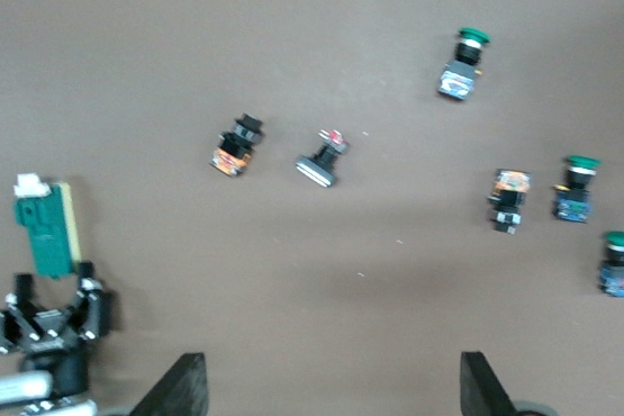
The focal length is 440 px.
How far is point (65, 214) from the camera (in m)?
0.563
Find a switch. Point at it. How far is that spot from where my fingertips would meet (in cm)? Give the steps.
Where the fingertips would meet: pixel (333, 368), depth ≈ 16.4 cm
Switch: pixel (46, 233), depth ≈ 55.1 cm
Forward = object depth - fingertip depth = 55.1 - 16.4 = 38.7 cm
Right of the fingertips ≈ -39.3 cm
Down from the fingertips ≈ -3.0 cm
Distance = sqrt(forward^2 + right^2 + down^2) = sqrt(38.7^2 + (-39.3)^2 + (-3.0)^2) = 55.2 cm
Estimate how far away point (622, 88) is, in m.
0.521
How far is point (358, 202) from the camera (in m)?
0.560
